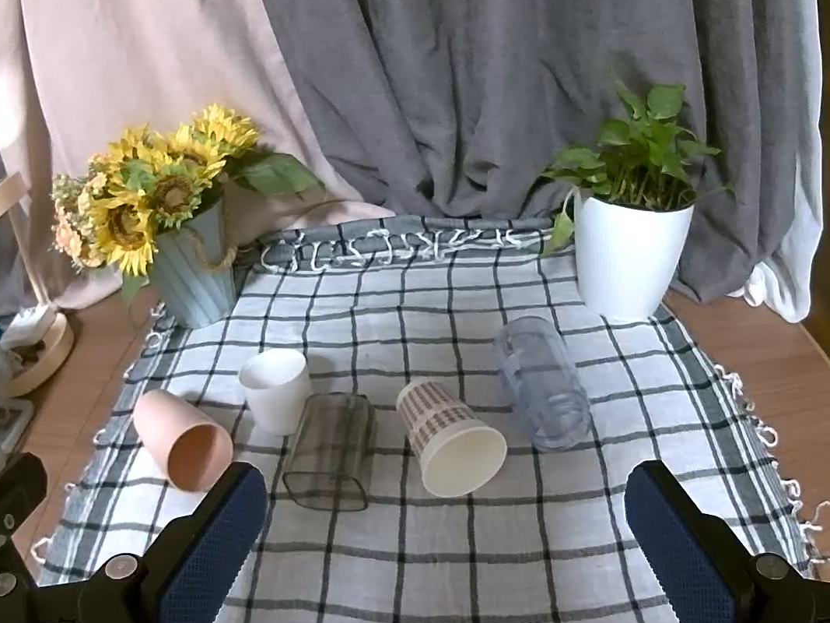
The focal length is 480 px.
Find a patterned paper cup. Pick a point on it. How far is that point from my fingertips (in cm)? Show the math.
Where the fingertips would meet: at (449, 465), depth ≈ 12.9 cm
Patterned paper cup: at (461, 452), depth ≈ 36.3 cm
Ahead = object depth - fingertip depth = 36.3 - 12.9 = 23.4 cm
Right of the fingertips ≈ 1.2 cm
Down from the fingertips ≈ 5.6 cm
Total distance = √(ahead² + right² + down²) = √(23.4² + 1.2² + 5.6²) = 24.1 cm
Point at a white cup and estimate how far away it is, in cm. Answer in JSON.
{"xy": [275, 375], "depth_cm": 43.1}
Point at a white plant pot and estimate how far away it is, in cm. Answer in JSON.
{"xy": [625, 249], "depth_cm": 47.9}
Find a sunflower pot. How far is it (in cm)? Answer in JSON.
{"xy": [194, 277], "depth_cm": 53.9}
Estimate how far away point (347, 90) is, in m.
0.530
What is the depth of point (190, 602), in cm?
7.0
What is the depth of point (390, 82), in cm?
53.3
